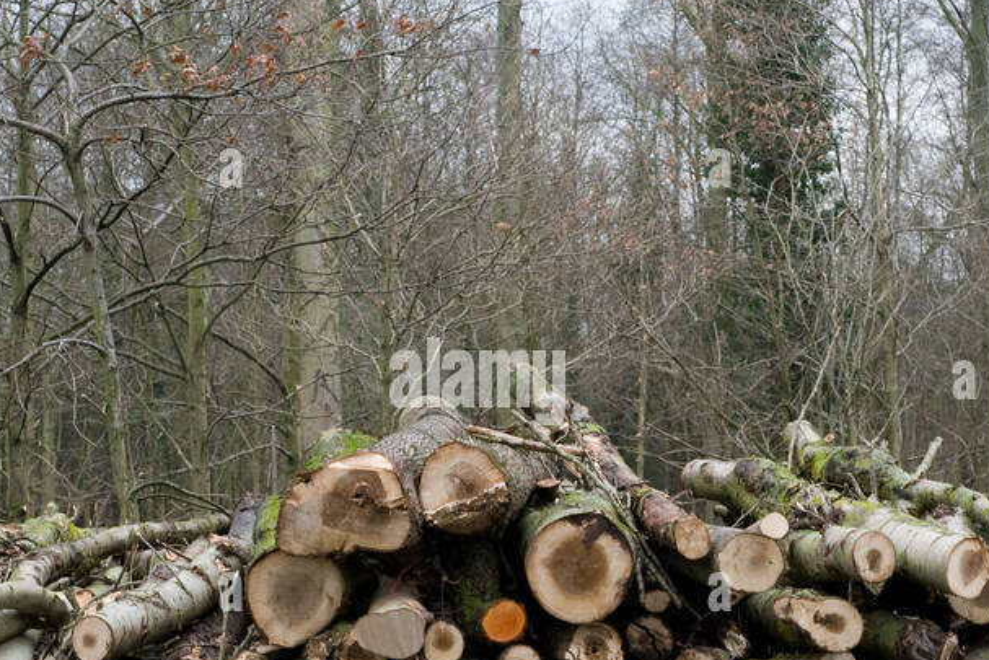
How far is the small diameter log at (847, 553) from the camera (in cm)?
478.1
